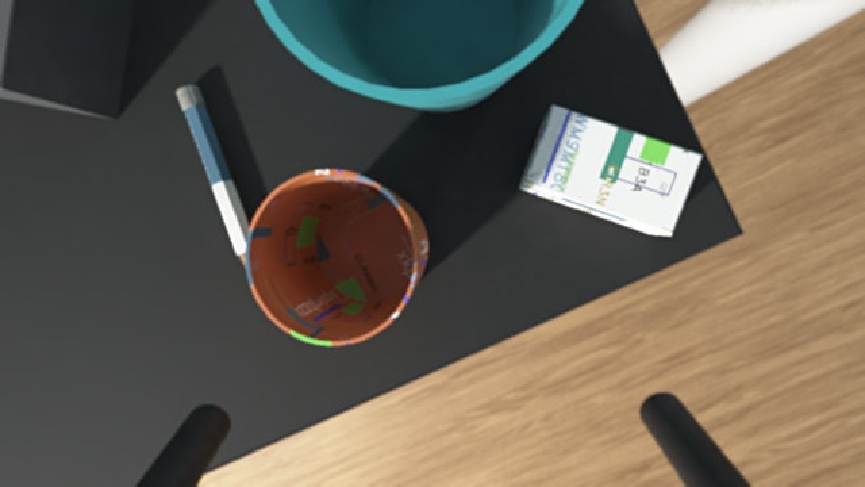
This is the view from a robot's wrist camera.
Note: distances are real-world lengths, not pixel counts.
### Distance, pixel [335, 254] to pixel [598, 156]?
about 4.1 inches

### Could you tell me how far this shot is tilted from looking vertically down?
about 6°

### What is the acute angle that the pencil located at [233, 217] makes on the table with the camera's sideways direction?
about 70°

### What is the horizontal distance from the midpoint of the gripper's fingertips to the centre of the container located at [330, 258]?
about 1.9 inches

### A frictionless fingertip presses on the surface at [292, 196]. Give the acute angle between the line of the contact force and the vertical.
about 88°

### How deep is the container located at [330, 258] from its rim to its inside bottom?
about 2.1 inches

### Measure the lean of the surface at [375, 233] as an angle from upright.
about 90°

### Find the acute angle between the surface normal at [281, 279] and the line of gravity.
about 88°

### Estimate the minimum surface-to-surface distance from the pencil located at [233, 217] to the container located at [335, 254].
about 0.9 inches

